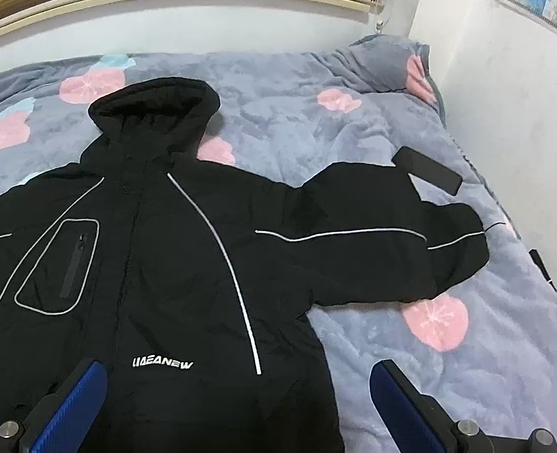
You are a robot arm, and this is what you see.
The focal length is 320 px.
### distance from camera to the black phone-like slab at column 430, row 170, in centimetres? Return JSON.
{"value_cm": 63.8}

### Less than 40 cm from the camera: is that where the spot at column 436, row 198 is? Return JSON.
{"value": false}

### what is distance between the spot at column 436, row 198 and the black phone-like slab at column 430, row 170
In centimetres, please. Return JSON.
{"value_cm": 8.9}

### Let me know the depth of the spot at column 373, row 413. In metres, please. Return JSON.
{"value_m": 0.317}

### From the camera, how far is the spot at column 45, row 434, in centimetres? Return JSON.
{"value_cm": 5.1}

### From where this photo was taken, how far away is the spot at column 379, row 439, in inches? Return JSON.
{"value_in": 11.6}

